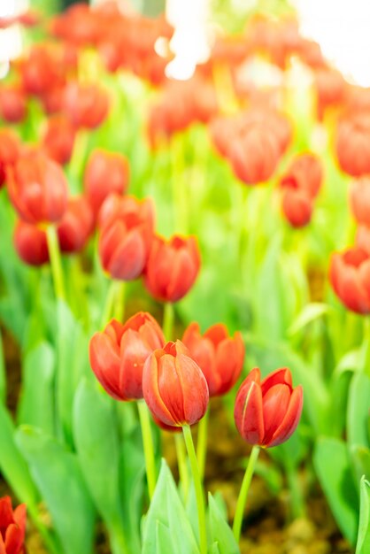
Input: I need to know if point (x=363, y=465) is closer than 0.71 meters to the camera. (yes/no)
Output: no
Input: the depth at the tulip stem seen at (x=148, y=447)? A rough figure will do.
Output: 0.90 meters
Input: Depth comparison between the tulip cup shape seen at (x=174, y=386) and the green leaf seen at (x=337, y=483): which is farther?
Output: the green leaf
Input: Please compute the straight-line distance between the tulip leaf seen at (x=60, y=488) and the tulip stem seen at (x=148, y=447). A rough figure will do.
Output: 0.14 meters
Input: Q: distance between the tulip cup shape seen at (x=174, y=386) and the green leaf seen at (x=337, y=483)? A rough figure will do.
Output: 0.28 meters
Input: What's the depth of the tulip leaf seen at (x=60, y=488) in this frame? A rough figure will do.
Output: 1.00 meters
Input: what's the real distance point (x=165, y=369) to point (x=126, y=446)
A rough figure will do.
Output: 0.22 meters
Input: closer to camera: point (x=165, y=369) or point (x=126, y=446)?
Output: point (x=165, y=369)
